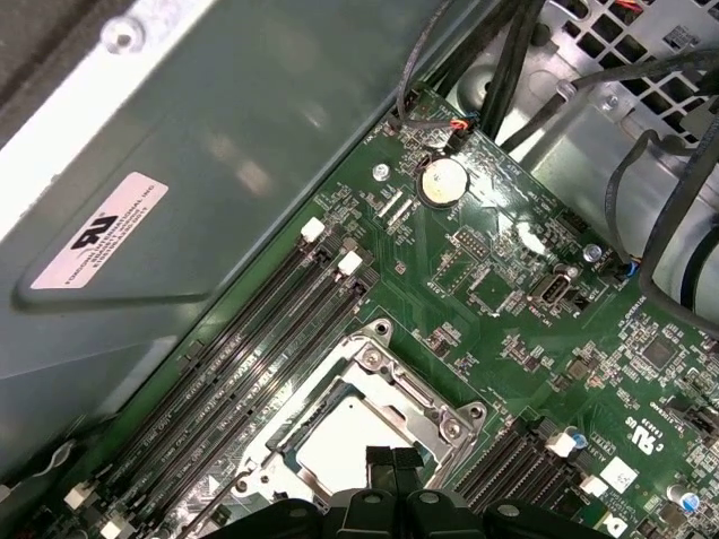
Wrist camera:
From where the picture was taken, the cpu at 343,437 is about 18.9cm away.
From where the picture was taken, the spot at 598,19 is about 18.9cm away.
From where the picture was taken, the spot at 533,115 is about 21.9cm away.
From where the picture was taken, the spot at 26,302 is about 8.6cm away.
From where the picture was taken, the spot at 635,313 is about 19.9cm away.
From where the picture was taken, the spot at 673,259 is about 21.3cm away.
